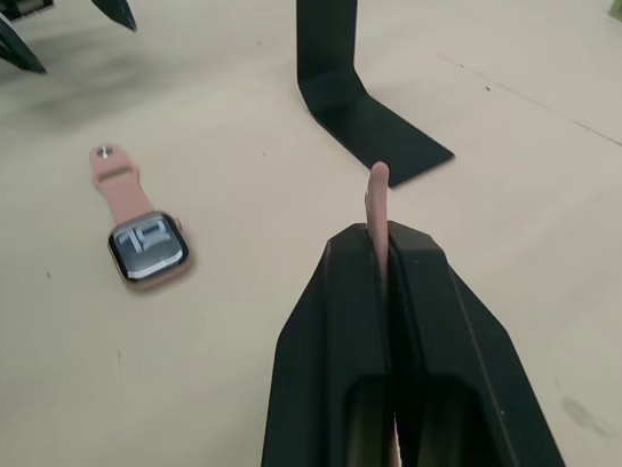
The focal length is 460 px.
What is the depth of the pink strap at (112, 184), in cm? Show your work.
Physical size ≈ 2.3 cm
Opposite edges: (99, 189), (138, 175)
Apparent size = √((138 − 99)² + (189 − 175)²) = 41 px
Depth = focal length × physical size / apparent size = 460 × 2.3 / 41 = 25.8 cm
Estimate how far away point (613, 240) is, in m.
0.242
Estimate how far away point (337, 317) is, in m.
0.064
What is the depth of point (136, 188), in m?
0.270
